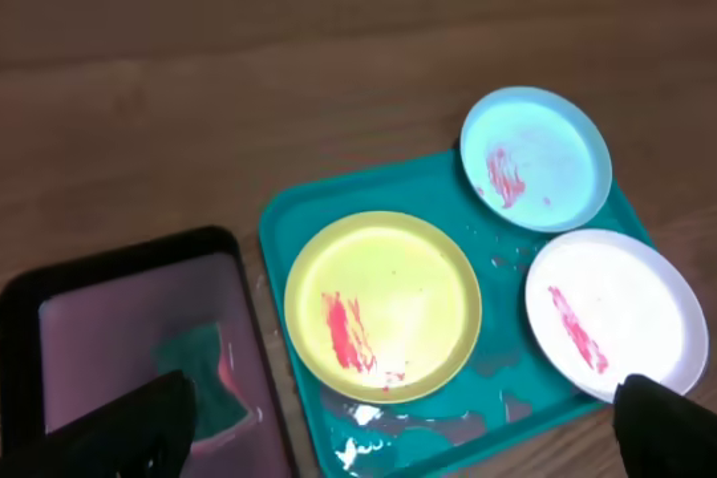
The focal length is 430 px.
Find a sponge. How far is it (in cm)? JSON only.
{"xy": [187, 353], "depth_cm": 35.5}
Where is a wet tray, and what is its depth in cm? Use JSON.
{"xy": [509, 397], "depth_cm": 41.3}
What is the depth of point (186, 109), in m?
0.486
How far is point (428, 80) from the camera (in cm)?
56.2
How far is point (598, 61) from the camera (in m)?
0.630
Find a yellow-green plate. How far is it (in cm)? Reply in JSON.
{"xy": [383, 300], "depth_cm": 42.8}
